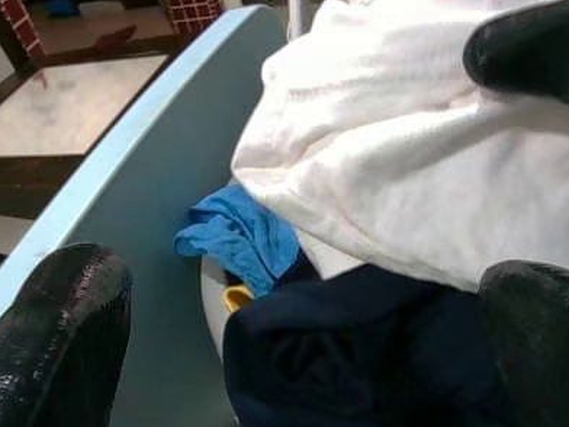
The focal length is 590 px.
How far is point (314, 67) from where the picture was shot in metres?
0.209

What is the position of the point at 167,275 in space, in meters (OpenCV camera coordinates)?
(-0.074, 0.039, 0.367)

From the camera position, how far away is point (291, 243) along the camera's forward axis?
0.352 meters

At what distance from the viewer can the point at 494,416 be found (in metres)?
0.206

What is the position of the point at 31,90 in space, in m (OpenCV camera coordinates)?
(-0.449, -0.217, 1.033)

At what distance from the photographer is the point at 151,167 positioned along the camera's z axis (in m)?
0.357

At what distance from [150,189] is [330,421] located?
190 millimetres

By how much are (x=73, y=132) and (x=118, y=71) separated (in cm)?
18.2

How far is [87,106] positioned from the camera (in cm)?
93.2

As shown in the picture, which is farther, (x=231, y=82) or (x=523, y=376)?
(x=231, y=82)

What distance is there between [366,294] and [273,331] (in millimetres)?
40

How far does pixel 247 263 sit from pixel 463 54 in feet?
0.616

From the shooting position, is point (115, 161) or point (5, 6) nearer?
point (115, 161)

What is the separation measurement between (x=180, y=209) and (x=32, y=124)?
654 mm

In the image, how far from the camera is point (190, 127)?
396mm

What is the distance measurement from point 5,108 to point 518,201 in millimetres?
1001

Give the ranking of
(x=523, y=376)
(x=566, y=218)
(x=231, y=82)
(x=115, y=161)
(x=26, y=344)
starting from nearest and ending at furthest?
(x=26, y=344) < (x=523, y=376) < (x=566, y=218) < (x=115, y=161) < (x=231, y=82)

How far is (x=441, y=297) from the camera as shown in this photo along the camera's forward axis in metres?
0.216

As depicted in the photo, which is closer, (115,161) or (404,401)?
(404,401)

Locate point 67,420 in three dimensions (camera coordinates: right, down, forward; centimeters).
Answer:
(-2.6, 2.4, 6.7)

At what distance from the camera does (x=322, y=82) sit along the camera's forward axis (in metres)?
0.207

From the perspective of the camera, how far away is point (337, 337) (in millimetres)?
223

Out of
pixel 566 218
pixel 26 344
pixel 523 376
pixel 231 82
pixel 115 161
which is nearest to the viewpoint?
pixel 26 344
